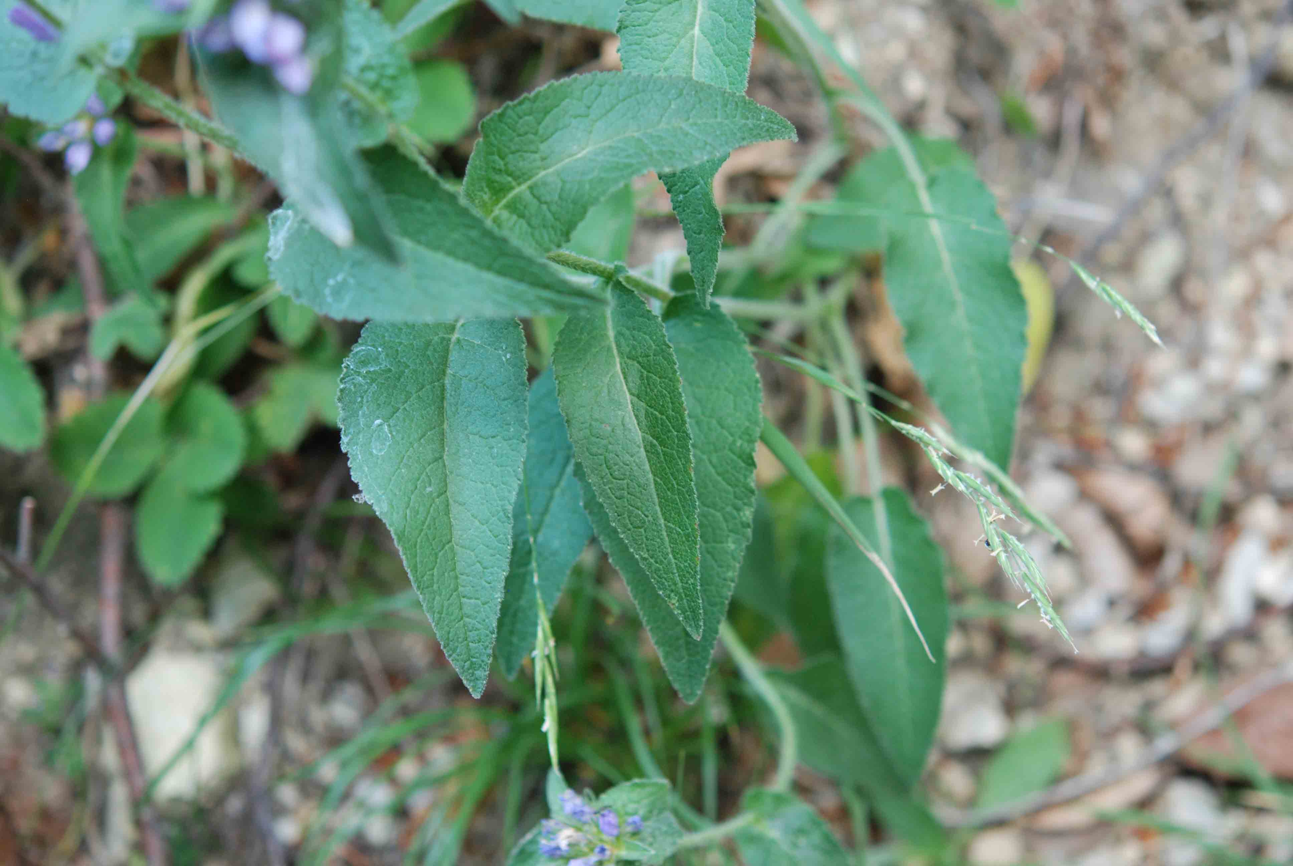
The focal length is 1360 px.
| farther object (the green leaf at (717,487) | the green plant stem at (772,703)) | the green plant stem |
| proximity winner the flower cluster at (80,136) vs the small rock at (179,716) | the flower cluster |
| the spot at pixel (903,733) depth | 30.4 cm |
| the spot at pixel (384,489) depth from viewpoint | 21.6 cm |
